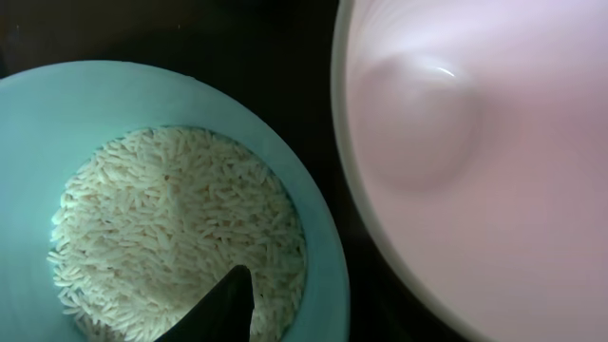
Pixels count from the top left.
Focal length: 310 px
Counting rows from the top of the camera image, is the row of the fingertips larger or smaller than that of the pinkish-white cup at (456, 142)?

larger

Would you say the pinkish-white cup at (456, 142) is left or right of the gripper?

right

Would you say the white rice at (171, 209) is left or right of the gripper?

left

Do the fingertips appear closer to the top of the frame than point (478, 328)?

yes

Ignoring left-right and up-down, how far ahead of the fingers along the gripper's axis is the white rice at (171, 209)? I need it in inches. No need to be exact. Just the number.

1

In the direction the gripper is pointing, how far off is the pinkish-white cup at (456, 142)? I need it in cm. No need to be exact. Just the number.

4

